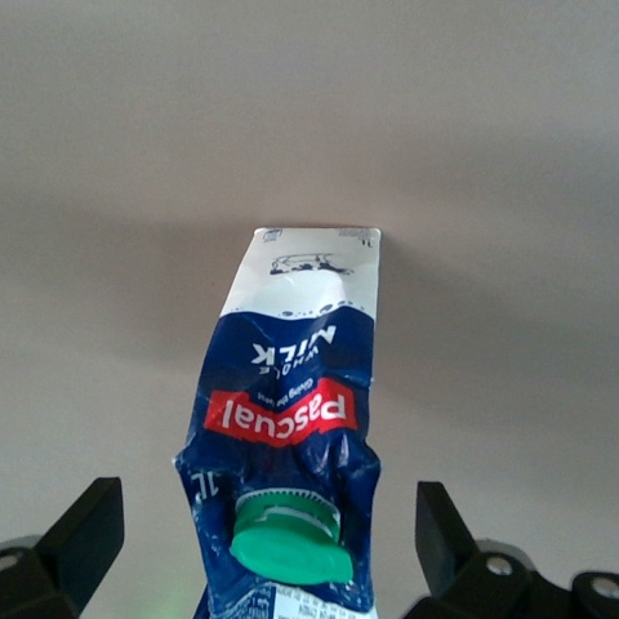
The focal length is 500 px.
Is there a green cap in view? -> Yes, there is a green cap in view.
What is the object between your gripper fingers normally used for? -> It is normally used for holding and pouring milk.
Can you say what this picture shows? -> A crumpled Pascual whole milk carton appears upside down against a plain pale surface, with two black gripper fingers at the lower edges.
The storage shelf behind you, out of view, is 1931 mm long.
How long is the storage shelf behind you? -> 1931 mm
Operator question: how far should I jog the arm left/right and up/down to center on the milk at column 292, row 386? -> right by 0.6 cm, up by 3.4 cm
